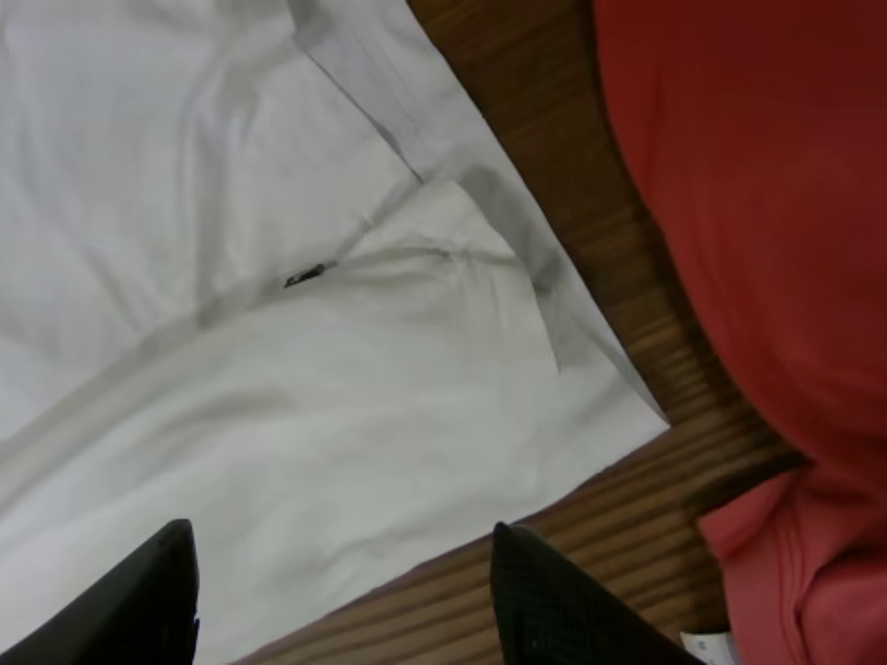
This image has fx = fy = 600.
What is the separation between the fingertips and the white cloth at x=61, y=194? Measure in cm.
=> Roughly 24.2 centimetres.
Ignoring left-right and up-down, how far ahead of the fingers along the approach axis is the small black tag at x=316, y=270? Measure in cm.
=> I'd say 15.9 centimetres.
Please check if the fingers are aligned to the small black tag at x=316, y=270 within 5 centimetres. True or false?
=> true
